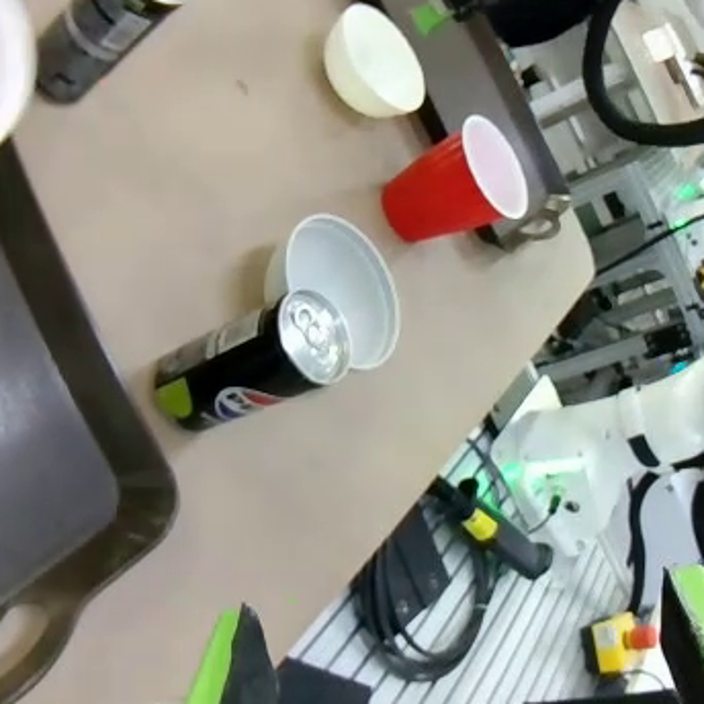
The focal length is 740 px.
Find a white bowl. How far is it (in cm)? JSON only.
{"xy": [371, 62], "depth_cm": 64.6}
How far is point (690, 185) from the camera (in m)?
2.455
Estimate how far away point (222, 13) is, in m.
0.571
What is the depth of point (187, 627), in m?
0.392
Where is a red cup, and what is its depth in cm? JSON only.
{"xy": [465, 185], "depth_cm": 59.8}
